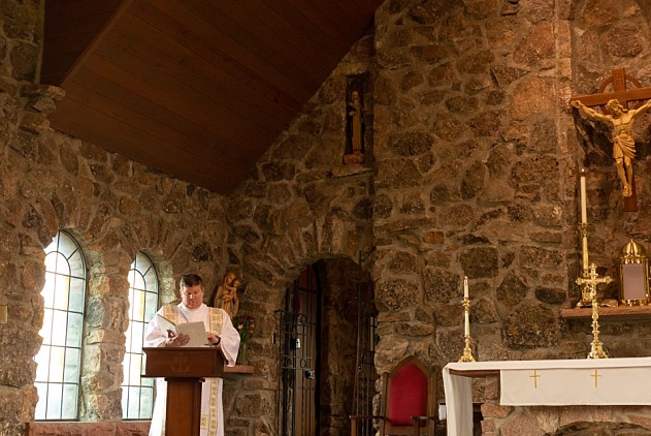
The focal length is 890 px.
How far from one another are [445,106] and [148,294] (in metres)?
3.01

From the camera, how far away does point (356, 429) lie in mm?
6927

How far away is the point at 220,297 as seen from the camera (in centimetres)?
812

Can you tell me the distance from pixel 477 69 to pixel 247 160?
2.33m

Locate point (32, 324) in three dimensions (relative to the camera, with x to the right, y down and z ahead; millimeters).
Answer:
(-2021, 738, 6242)

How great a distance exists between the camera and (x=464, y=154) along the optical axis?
735 cm

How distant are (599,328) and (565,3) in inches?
105

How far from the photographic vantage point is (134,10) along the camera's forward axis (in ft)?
20.8

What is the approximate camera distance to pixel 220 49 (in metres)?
7.25

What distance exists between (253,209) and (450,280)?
2.17 m

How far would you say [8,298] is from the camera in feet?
19.9

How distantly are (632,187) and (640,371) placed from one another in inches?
94.2

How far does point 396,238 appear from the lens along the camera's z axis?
7.50 metres

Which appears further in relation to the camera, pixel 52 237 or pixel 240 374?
pixel 240 374

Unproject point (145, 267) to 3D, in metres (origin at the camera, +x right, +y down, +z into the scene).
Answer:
(-1.54, 0.42, 7.75)

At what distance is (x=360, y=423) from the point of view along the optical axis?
31.9 ft

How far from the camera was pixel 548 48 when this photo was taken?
23.6 feet

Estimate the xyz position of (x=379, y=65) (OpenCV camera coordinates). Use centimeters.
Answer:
(48, -135, 787)

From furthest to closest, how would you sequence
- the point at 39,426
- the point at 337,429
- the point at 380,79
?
the point at 337,429
the point at 380,79
the point at 39,426

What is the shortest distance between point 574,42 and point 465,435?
3.57 meters

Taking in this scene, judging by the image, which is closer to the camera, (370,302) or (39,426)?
(39,426)

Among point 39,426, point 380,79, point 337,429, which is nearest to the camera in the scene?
point 39,426

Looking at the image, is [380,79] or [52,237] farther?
[380,79]
